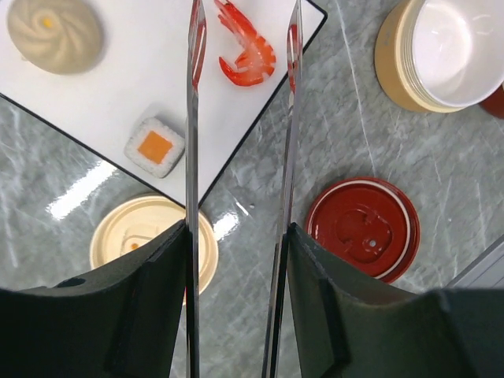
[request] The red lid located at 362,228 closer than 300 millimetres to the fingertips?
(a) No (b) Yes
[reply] (b) Yes
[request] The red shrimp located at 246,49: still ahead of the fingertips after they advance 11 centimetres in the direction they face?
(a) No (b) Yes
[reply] (b) Yes
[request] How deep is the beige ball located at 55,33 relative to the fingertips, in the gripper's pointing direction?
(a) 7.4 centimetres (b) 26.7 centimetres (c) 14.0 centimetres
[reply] (c) 14.0 centimetres
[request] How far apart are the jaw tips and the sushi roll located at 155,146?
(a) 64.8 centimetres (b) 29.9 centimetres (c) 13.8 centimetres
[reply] (c) 13.8 centimetres
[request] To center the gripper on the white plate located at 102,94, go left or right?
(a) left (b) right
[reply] (a) left
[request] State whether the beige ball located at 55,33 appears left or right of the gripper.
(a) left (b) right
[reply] (a) left
